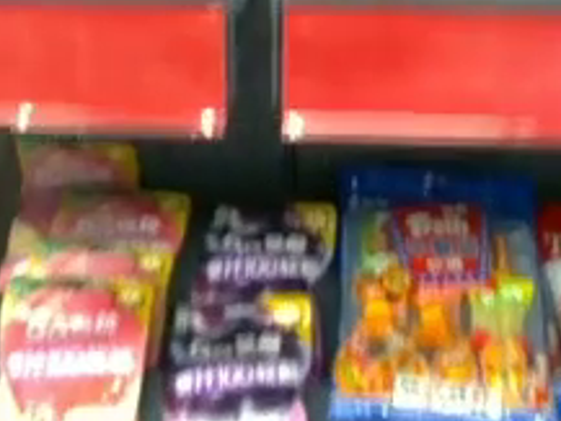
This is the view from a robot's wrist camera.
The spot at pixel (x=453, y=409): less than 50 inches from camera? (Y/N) Y
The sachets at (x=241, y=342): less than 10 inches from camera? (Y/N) N
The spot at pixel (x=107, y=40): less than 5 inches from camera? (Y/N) N
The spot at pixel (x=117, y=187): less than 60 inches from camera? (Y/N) Y
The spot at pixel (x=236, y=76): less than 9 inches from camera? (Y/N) N
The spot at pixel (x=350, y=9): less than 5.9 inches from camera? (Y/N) N
